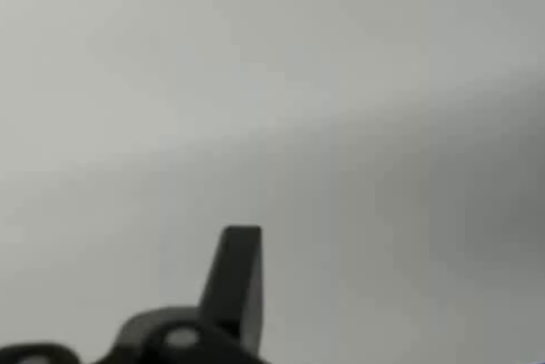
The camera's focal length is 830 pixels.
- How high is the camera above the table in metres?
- roughly 0.411 meters
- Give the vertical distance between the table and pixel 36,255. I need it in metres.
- roughly 0.000 meters
